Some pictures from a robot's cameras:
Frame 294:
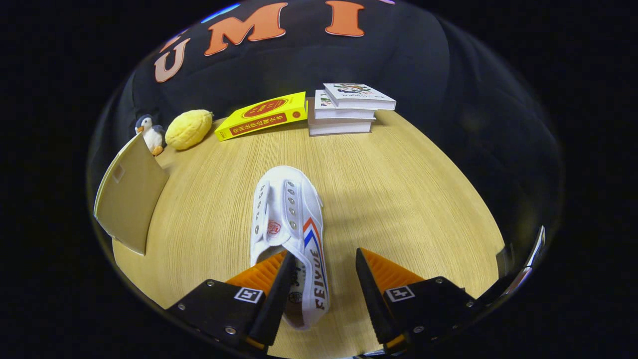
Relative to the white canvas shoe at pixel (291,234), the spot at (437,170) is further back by 14 centimeters.
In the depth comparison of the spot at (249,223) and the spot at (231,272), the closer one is the spot at (231,272).
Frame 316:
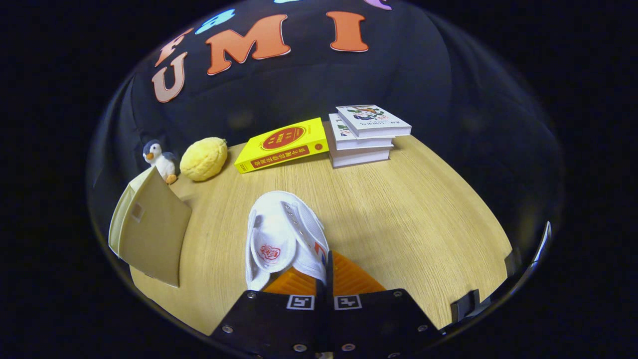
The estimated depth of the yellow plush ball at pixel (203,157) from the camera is 37 centimeters.
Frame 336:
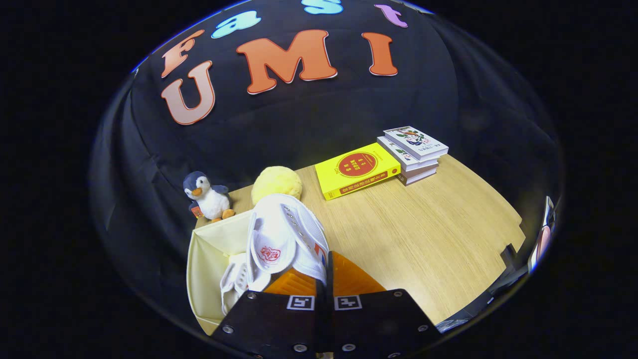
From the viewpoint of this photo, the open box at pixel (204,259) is 27 centimeters away.
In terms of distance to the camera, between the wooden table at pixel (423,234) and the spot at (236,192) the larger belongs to the spot at (236,192).
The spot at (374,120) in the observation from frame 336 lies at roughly 68 centimeters from the camera.
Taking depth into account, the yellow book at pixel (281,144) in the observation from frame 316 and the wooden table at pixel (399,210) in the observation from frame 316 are 34 centimeters apart.
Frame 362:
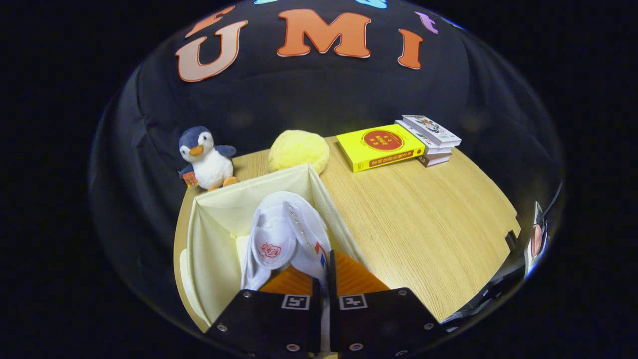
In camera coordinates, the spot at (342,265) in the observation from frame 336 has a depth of 11 centimeters.
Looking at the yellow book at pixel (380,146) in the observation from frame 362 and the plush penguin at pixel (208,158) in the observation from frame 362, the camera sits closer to the plush penguin.
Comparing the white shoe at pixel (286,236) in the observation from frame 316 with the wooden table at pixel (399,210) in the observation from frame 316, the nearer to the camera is the white shoe.
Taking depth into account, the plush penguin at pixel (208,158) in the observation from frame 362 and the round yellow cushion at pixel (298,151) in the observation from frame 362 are 27 centimeters apart.
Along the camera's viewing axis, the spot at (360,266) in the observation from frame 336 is 32 centimeters out.
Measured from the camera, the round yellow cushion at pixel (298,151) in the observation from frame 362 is 38 centimeters away.
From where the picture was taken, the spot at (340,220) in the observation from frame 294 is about 21 centimeters away.
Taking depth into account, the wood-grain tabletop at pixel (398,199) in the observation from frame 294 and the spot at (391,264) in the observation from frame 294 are 14 centimeters apart.
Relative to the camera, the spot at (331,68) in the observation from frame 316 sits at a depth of 48 centimeters.
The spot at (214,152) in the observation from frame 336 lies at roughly 64 centimeters from the camera.
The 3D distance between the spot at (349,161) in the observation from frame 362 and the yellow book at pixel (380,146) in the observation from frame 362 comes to 12 centimeters.
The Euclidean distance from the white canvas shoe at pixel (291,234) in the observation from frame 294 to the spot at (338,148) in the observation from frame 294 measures 25 centimeters.
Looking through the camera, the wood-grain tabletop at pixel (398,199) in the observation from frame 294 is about 23 centimeters away.
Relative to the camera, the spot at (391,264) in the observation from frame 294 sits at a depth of 11 centimeters.
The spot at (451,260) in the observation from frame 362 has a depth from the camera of 24 centimeters.
